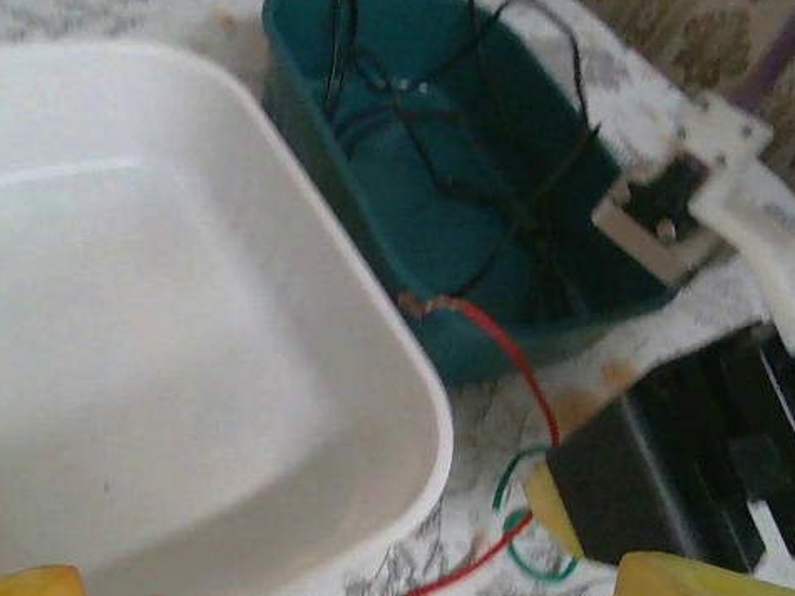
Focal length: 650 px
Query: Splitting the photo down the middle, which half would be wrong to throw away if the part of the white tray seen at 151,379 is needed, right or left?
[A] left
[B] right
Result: [A]
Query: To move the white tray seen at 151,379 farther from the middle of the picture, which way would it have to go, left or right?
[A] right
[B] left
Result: [B]
